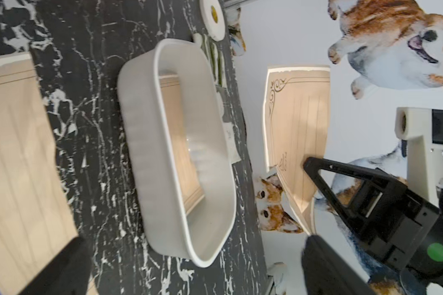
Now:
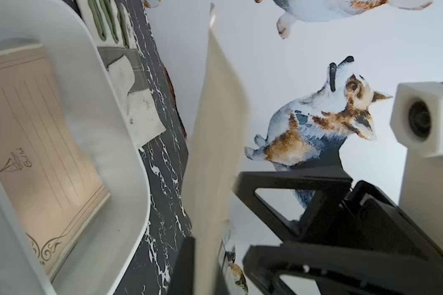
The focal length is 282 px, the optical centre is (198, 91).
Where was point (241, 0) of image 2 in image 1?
[318, 59]
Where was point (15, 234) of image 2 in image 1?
[175, 190]
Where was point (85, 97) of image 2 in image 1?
[202, 117]
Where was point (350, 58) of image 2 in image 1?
hidden
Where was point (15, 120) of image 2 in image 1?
hidden
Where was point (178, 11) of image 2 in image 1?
[259, 62]
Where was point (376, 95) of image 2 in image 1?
out of view
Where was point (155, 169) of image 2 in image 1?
hidden
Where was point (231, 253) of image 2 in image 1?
out of view
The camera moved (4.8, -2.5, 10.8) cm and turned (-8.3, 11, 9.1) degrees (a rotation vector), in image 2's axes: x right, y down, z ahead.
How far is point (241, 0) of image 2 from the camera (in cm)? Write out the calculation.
Same point in image 1: (318, 59)
Lens distortion: small, but non-square pixels can throw off triangulation
Depth by eye ≈ 66.2 cm
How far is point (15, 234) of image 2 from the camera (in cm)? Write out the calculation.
Same point in image 1: (175, 190)
Lens distortion: small, but non-square pixels can throw off triangulation
Depth by eye ≈ 17.3 cm
